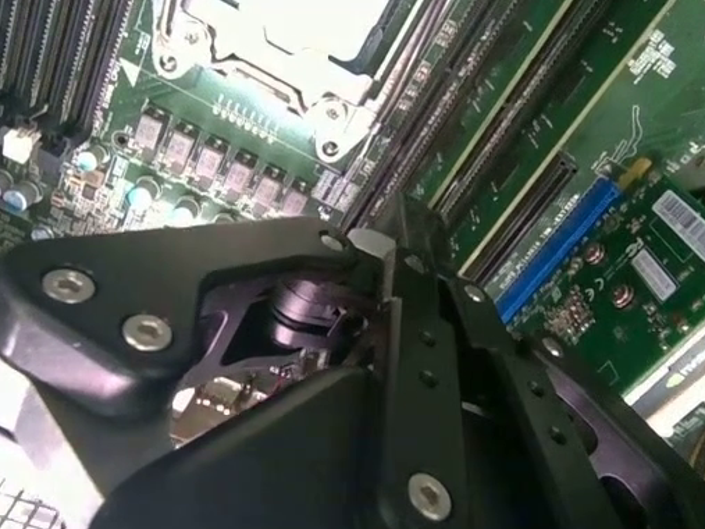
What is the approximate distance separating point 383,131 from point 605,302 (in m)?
0.086

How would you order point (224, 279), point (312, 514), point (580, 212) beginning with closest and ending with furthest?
point (312, 514), point (224, 279), point (580, 212)

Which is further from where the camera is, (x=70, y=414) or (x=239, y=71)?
(x=239, y=71)

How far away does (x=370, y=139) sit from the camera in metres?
0.179

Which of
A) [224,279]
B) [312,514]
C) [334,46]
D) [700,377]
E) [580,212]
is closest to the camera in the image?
[312,514]

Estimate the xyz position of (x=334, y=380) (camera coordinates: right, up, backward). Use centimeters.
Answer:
(-0.3, -1.8, -8.7)

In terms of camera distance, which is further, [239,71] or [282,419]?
[239,71]

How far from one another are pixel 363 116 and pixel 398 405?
11.8 cm

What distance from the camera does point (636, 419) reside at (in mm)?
110

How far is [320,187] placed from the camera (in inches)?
7.46

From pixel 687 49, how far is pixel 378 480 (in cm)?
16.3

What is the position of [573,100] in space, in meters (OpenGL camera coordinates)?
(0.061, 0.045, -0.149)

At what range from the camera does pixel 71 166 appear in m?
0.191

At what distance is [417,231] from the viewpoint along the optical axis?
14.8 centimetres

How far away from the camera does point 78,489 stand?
6.5cm

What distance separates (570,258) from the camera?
7.19 inches

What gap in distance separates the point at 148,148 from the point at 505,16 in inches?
4.71

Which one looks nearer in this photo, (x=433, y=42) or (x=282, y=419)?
(x=282, y=419)

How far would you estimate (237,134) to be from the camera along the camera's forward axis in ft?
0.593

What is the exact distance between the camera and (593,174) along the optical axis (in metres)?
0.182

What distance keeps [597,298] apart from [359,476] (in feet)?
0.388

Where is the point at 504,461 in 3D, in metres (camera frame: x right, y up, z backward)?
(0.024, -0.031, -0.085)
